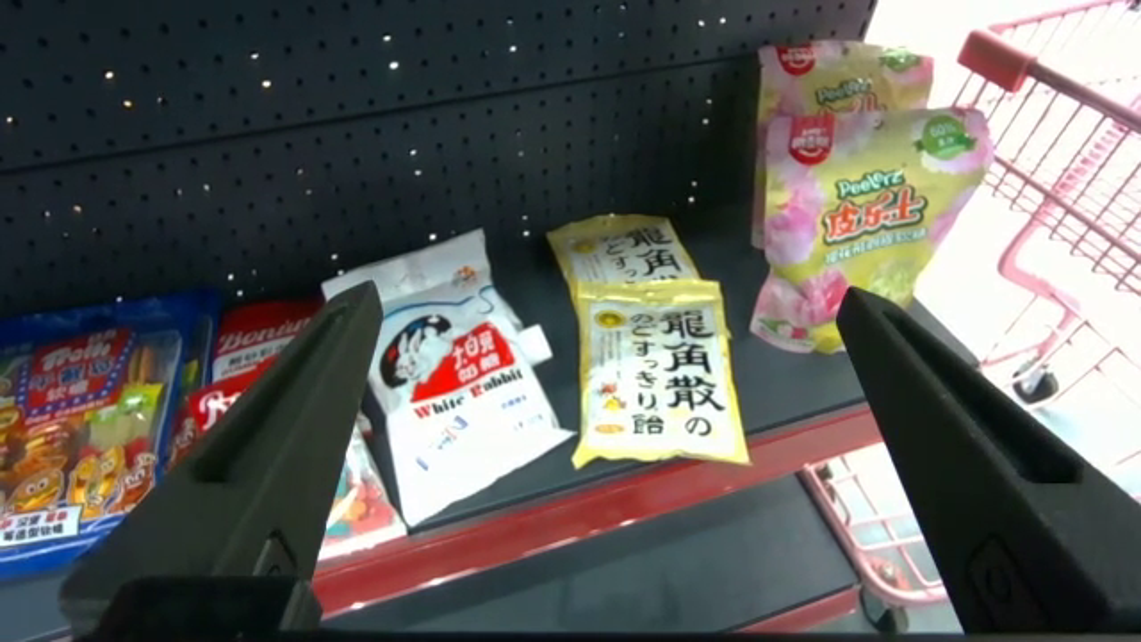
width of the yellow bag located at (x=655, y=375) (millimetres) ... 122
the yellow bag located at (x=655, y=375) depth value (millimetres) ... 478
